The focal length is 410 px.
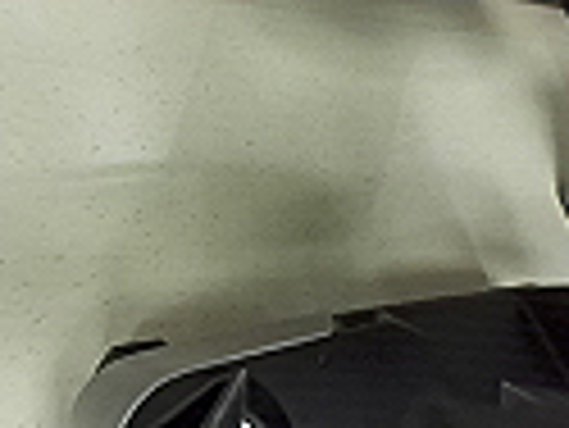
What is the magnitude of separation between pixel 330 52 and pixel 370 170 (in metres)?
0.252

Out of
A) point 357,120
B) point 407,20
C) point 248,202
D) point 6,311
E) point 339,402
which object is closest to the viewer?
point 339,402

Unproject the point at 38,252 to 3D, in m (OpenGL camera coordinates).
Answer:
(-0.286, -0.045, -0.493)

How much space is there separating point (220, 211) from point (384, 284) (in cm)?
28.2

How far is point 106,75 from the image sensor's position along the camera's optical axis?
604mm

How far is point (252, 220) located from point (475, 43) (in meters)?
0.793

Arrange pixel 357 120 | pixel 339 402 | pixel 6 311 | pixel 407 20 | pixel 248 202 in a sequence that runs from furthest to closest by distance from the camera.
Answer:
1. pixel 407 20
2. pixel 357 120
3. pixel 248 202
4. pixel 6 311
5. pixel 339 402

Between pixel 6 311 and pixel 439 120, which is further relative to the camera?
pixel 439 120

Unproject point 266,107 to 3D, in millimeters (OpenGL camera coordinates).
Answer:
(-30, 178, -690)

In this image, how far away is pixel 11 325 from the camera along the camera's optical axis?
0.460 meters

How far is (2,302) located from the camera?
18.27 inches

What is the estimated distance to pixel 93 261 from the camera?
1.673ft

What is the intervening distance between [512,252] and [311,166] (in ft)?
1.466

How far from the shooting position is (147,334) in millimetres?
502

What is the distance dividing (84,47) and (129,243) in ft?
0.985

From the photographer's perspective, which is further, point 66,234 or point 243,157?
point 243,157

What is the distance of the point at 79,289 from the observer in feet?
1.620

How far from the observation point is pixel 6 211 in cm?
49.6

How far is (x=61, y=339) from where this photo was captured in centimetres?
47.1

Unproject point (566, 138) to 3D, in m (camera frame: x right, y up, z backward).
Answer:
(0.715, 0.190, -1.020)

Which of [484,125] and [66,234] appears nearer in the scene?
[66,234]

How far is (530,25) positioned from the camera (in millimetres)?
1172

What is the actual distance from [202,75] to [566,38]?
1.187 metres
